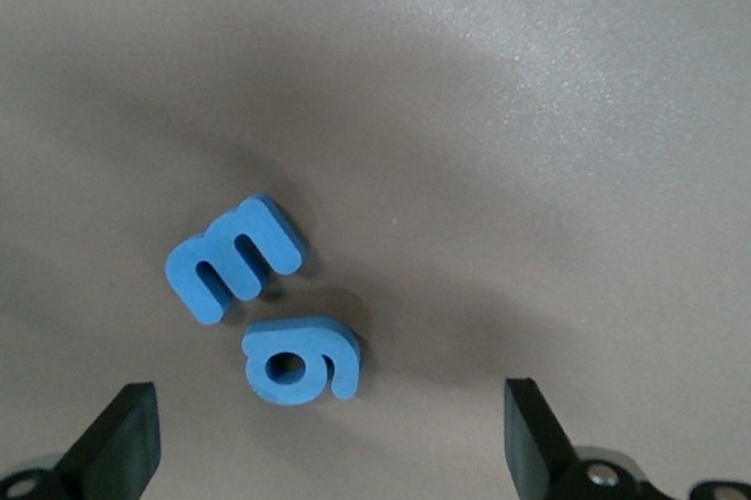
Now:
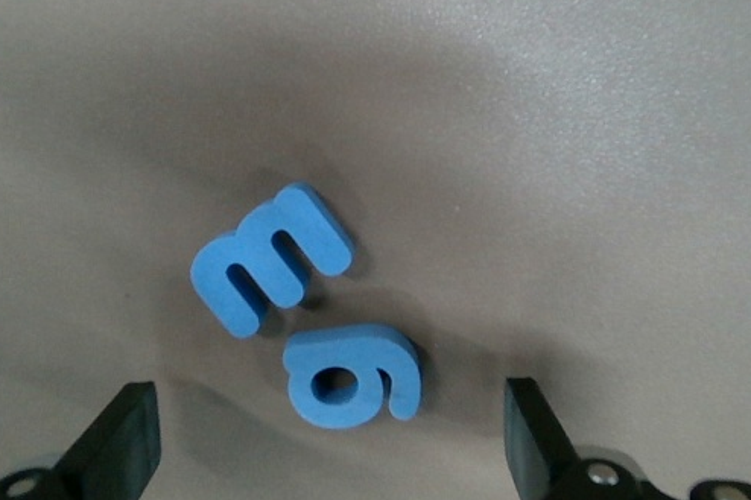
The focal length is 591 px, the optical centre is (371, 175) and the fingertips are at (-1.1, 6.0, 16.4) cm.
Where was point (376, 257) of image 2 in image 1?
[326, 258]
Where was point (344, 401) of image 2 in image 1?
[293, 382]
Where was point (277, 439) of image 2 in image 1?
[236, 413]
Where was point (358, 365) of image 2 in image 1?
[306, 351]
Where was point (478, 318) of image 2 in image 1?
[421, 309]
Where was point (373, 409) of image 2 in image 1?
[318, 389]
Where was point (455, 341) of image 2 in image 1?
[396, 330]
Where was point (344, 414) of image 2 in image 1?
[293, 392]
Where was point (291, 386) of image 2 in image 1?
[248, 367]
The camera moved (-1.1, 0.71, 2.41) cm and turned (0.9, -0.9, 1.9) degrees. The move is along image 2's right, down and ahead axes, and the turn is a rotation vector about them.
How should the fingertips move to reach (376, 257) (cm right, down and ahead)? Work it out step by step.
In image 1: (326, 258)
Lens distortion: small
With the camera's turn undone = (326, 258) rotated by (-0.9, 0.9, -1.9) degrees = (338, 269)
Disparity in x = 338 − 376 = -38 px
Pixels from centre = 338 − 371 = -33 px
Depth = (focal length × move right − pixels from centre × move ahead) / disparity = (591 × (-1.1) − (-33) × 2.41) / (-38) = (-650.1 − (-79.53)) / (-38) = -570.57 / (-38) = 15.0 cm
Right of the camera = (x − centre x) × depth / focal length = (376 − 371) × 15.0 / 591 = 0.1 cm
Down from the camera = (y − centre y) × depth / focal length = (257 − 175) × 15.0 / 591 = 2.1 cm
Offset = (right, down, depth) − fingertips = (0.1, 2.1, 15.0) − (-1.1, 6.0, 16.4) = (1.2, -3.9, -1.4) cm
Between the fingers? no
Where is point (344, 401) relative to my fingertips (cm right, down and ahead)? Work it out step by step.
In image 1: (293, 382)
Lens distortion: small
With the camera's turn undone = (293, 382) rotated by (-0.9, 0.9, -1.9) degrees = (309, 394)
Disparity in x = 309 − 344 = -35 px
Pixels from centre = 309 − 371 = -62 px
Depth = (focal length × move right − pixels from centre × move ahead) / disparity = (591 × (-1.1) − (-62) × 2.41) / (-35) = (-650.1 − (-149.42)) / (-35) = -500.68 / (-35) = 14.3 cm
Right of the camera = (x − centre x) × depth / focal length = (344 − 371) × 14.3 / 591 = -0.7 cm
Down from the camera = (y − centre y) × depth / focal length = (401 − 175) × 14.3 / 591 = 5.5 cm
Offset = (right, down, depth) − fingertips = (-0.7, 5.5, 14.3) − (-1.1, 6.0, 16.4) = (0.4, -0.5, -2.1) cm
Between the fingers? yes
